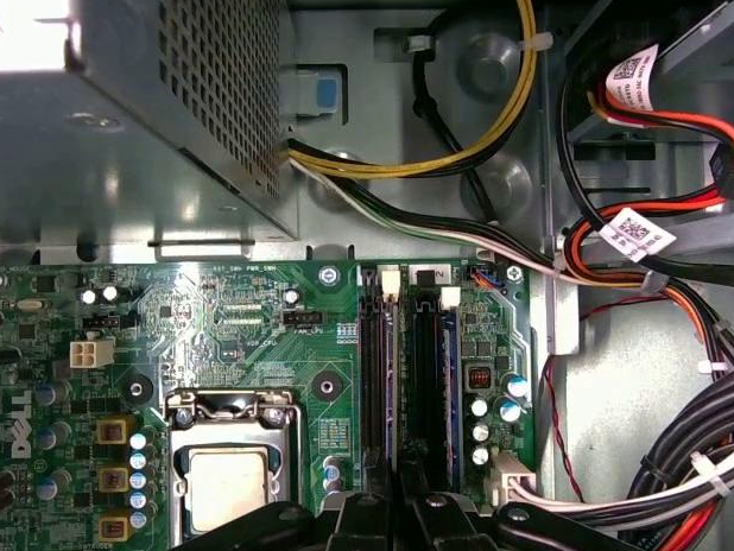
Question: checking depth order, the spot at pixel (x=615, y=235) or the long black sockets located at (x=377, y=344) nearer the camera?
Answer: spot at pixel (x=615, y=235)

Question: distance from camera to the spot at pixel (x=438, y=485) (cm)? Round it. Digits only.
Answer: 17

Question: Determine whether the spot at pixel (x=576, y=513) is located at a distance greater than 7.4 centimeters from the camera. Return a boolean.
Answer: true

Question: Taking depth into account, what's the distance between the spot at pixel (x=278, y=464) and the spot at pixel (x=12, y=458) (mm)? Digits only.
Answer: 106

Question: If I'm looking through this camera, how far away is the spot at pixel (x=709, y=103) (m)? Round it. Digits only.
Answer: 0.15

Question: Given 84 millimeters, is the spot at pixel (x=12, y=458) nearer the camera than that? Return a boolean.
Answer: false

